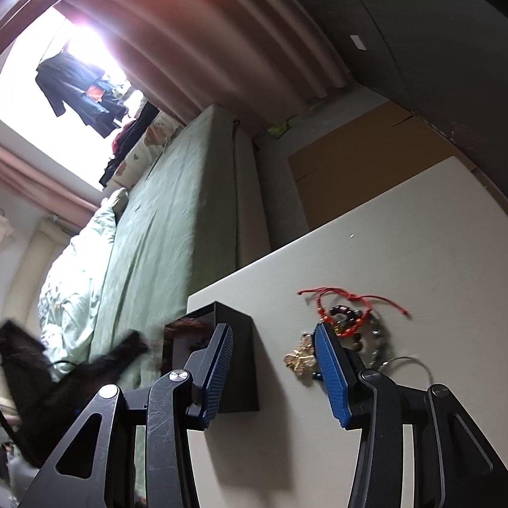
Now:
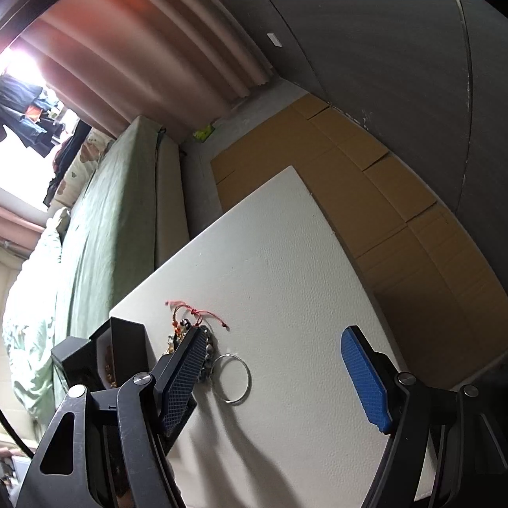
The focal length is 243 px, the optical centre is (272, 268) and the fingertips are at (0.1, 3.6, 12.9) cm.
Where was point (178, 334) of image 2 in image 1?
[328, 323]
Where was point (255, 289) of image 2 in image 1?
[442, 278]
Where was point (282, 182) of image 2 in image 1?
[448, 171]
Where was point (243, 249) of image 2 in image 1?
[417, 234]
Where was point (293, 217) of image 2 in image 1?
[471, 208]
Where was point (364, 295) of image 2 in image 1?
out of view
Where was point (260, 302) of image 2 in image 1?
[450, 293]
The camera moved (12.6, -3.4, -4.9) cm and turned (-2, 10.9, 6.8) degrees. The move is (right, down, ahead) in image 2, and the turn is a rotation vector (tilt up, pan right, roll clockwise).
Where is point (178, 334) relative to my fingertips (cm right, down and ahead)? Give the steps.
In image 1: (328, 323)
Lens distortion: too large to triangulate
Depth by eye ≈ 27.4 cm
Right of the camera ≈ -11.5 cm
Down from the camera ≈ 8.1 cm
From the fingertips = (right, down, depth) - fingertips = (-11.5, 8.1, 27.4) - (0.1, 3.6, 12.9) = (-11.6, 4.5, 14.5) cm
Between the fingers? no
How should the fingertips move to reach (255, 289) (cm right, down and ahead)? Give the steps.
In image 1: (442, 278)
Lens distortion: too large to triangulate
Depth by eye ≈ 24.2 cm
Right of the camera = (x - centre x) * depth / focal length = (255 - 272) * 24.2 / 243 = -1.7 cm
Down from the camera = (y - centre y) * depth / focal length = (289 - 268) * 24.2 / 243 = 2.1 cm
From the fingertips = (right, down, depth) - fingertips = (-1.7, 2.1, 24.2) - (0.1, 3.6, 12.9) = (-1.8, -1.5, 11.3) cm
Between the fingers? no
